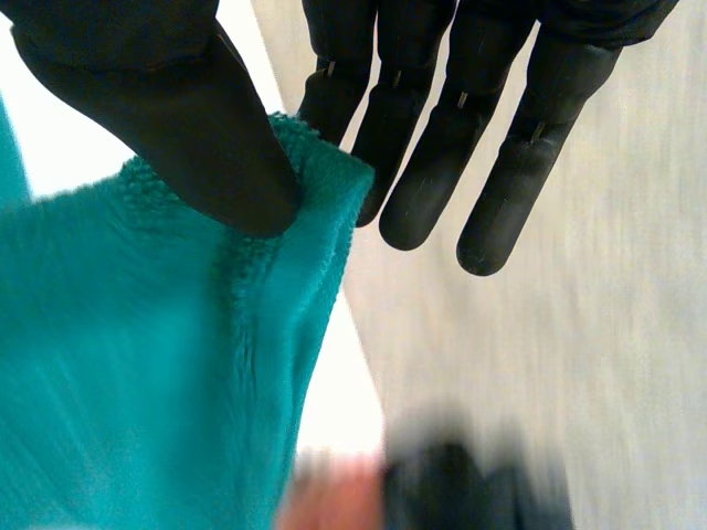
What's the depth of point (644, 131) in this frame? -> 0.511 m
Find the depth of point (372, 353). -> 0.634 m
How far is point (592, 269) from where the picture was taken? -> 0.536 m
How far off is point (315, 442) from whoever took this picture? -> 0.450 m
